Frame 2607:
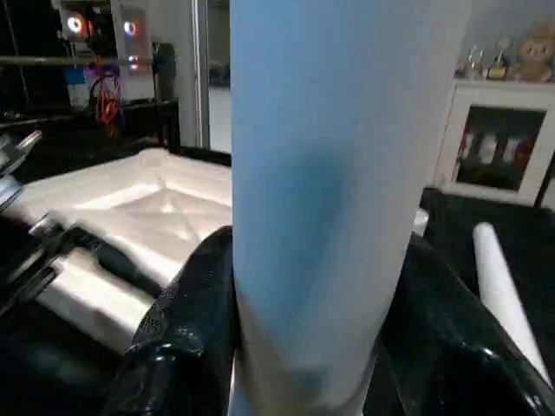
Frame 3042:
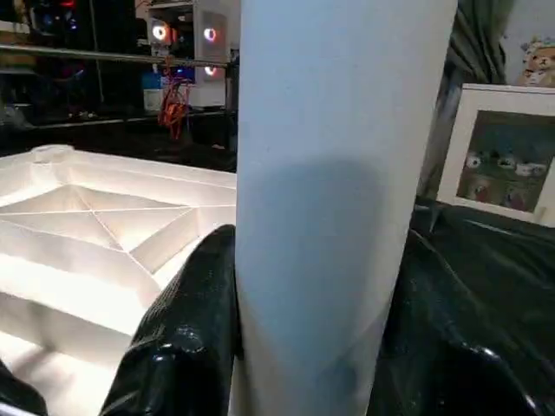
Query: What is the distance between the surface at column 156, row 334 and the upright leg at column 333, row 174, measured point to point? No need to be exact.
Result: 42 millimeters
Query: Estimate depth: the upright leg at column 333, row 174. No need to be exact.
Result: 61 millimeters
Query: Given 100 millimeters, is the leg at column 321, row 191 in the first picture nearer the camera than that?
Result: yes
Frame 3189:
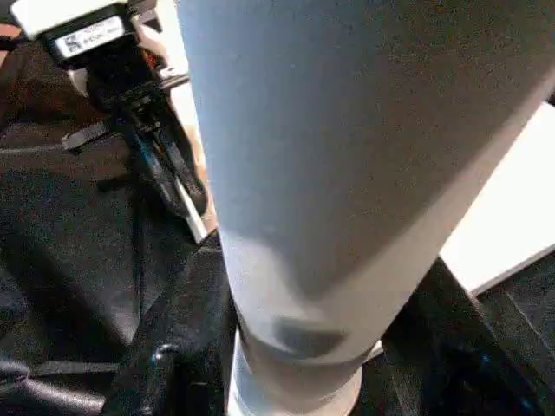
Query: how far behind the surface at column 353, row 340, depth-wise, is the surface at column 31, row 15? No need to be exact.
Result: 93 millimeters
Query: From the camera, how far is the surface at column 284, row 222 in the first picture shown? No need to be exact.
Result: 64 millimeters
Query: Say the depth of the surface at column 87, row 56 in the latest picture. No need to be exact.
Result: 191 millimeters
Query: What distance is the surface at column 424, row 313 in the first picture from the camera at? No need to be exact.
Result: 68 millimeters
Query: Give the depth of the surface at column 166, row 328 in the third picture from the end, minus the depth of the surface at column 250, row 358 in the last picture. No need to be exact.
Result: -29 millimeters
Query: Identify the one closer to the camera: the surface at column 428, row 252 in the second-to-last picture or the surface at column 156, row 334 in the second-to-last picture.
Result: the surface at column 156, row 334 in the second-to-last picture
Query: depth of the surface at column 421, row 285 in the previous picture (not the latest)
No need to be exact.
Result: 73 millimeters
